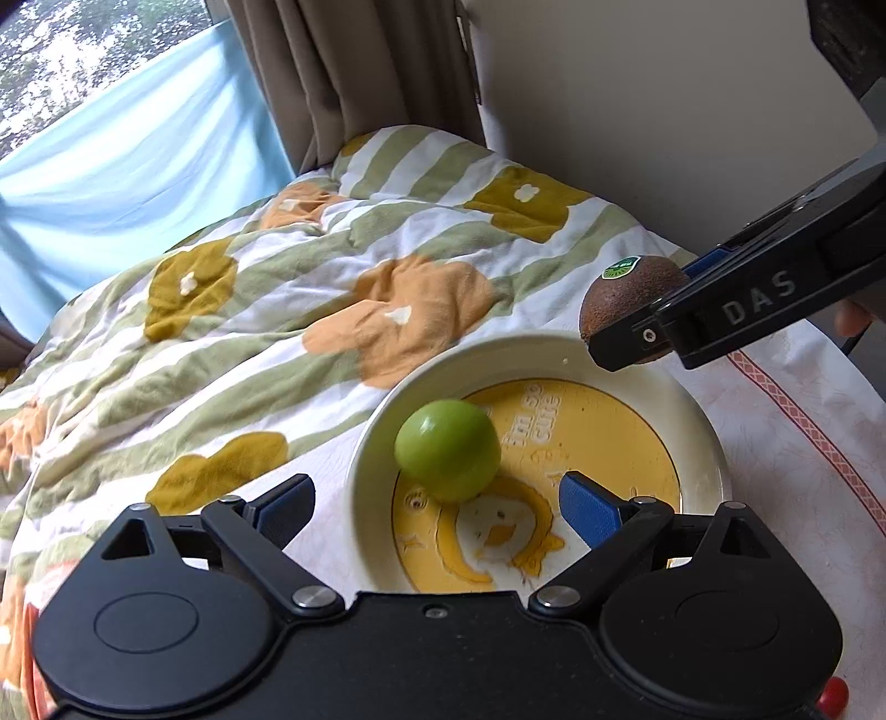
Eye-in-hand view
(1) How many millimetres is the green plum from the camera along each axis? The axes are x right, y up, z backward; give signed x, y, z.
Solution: (5, -32, -197)
